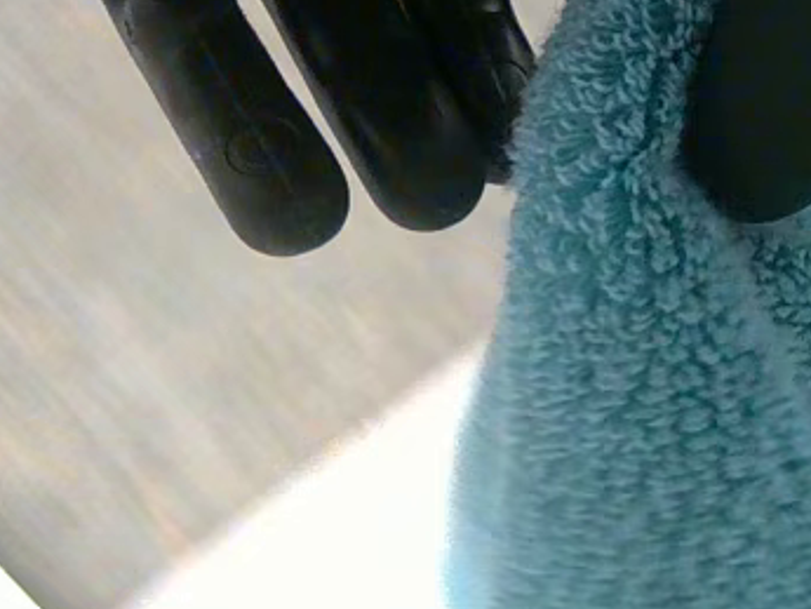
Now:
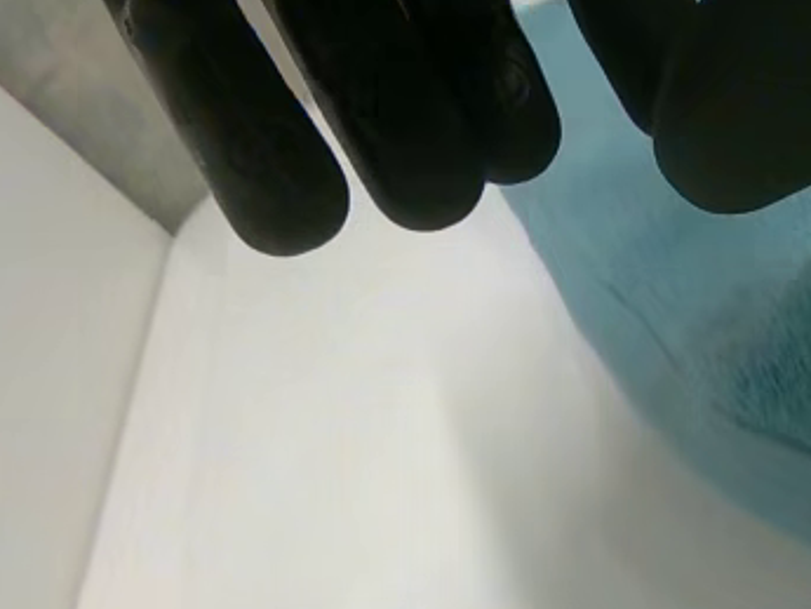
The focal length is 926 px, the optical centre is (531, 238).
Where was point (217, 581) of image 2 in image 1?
out of view
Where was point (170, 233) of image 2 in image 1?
out of view
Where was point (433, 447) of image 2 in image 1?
out of view
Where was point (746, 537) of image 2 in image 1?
out of view
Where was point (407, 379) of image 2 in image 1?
out of view
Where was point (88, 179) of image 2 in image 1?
out of view
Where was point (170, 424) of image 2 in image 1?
out of view
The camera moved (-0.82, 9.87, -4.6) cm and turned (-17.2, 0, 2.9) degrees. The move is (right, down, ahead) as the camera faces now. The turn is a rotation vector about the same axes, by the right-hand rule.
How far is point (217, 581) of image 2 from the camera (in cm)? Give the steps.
In image 1: out of view, so can't triangulate
Depth by eye ≈ 29.6 cm
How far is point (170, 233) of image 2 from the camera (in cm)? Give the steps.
In image 1: out of view, so can't triangulate
Depth by eye ≈ 69.4 cm
